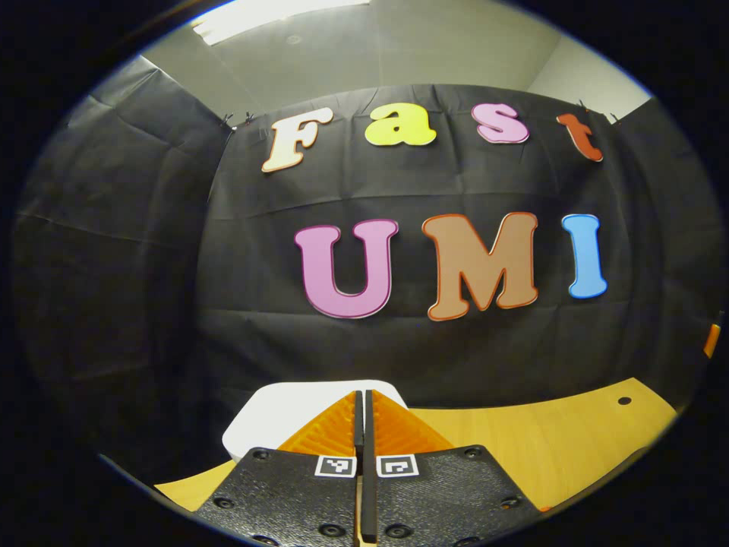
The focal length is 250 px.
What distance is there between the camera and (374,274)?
2.081 ft

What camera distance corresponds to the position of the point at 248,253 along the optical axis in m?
0.735

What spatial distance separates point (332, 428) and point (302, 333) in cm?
62.8

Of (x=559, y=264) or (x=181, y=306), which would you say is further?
(x=181, y=306)

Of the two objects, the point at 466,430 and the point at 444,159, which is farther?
the point at 444,159

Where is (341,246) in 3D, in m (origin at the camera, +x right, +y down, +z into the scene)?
(-0.065, -0.086, 0.666)

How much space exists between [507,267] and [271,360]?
77.3 cm

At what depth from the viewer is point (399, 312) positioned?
621mm

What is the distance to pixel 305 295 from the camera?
2.273ft

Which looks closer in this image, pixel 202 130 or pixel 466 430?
pixel 466 430

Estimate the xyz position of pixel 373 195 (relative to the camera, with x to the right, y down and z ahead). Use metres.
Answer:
(0.026, -0.247, 0.638)

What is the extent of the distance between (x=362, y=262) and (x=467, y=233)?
290 mm

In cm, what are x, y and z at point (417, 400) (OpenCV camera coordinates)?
(15.8, 43.3, 61.4)

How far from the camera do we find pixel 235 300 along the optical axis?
0.715 meters

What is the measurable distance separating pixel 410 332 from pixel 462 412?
319 millimetres

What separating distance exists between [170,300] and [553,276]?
1144 mm

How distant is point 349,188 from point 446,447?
0.697m

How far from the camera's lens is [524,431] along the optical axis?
359 millimetres

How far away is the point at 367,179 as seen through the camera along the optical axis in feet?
2.125

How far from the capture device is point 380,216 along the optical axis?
631 millimetres

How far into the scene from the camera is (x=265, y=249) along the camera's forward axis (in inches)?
28.75
